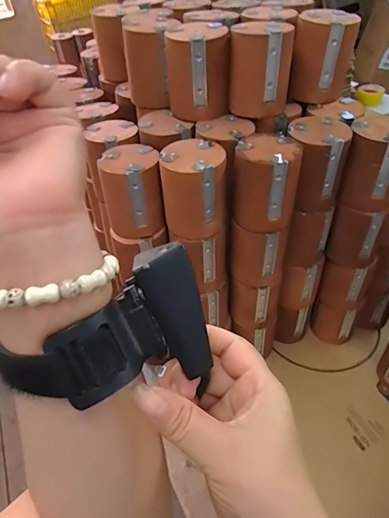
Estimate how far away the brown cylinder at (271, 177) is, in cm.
48.7
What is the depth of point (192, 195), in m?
0.454
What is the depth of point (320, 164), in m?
0.481
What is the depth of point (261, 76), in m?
0.474
